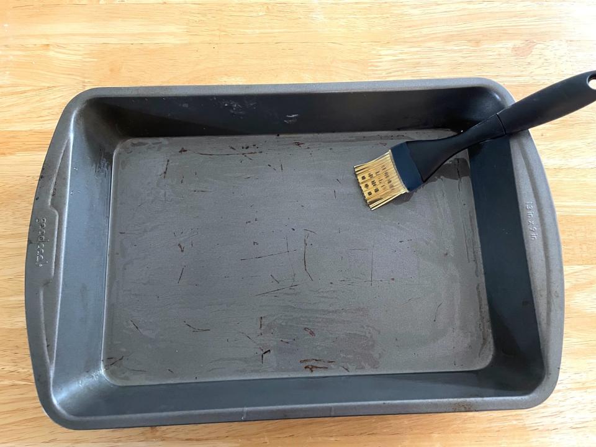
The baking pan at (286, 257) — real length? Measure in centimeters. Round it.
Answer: Around 40 cm.
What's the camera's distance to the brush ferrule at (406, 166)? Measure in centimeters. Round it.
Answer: Around 38 cm.
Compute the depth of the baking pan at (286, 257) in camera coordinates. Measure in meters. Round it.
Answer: Around 0.38 m.
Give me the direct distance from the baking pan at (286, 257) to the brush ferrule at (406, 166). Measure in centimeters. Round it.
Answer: Around 11 cm.
